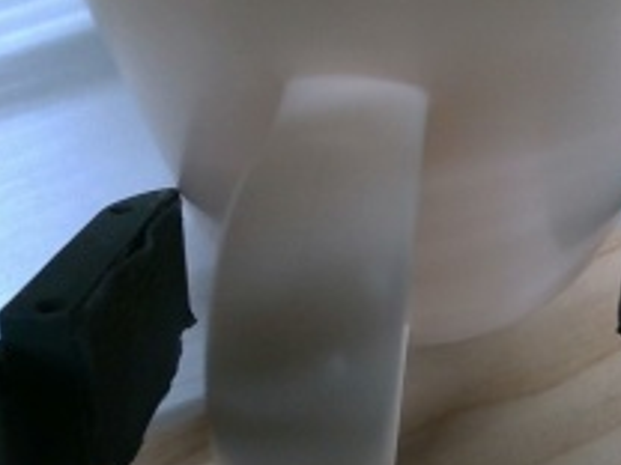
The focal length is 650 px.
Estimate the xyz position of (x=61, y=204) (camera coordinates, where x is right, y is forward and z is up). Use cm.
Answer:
(-5.2, 13.9, 0.6)

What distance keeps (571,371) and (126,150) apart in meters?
0.10

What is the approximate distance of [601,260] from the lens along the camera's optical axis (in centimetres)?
13.8

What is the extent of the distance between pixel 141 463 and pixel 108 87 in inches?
3.25

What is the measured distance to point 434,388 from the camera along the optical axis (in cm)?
13.0

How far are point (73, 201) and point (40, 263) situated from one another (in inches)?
0.58

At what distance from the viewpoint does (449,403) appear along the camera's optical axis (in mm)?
128

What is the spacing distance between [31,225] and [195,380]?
0.06 meters

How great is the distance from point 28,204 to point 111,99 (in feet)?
0.10

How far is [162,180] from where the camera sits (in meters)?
0.13

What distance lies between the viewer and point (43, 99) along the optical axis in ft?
0.50

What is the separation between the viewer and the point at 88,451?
0.228 feet

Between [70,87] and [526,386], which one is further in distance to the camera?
[70,87]

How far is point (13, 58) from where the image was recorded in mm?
158

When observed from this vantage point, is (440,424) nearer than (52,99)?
Yes

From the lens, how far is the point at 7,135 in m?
0.15

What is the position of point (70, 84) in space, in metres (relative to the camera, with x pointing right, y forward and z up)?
(-0.056, 0.153, 0.035)

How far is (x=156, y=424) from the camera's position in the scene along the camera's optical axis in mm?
125

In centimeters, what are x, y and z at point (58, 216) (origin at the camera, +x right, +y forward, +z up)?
(-5.2, 13.8, 0.4)

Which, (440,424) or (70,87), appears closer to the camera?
(440,424)
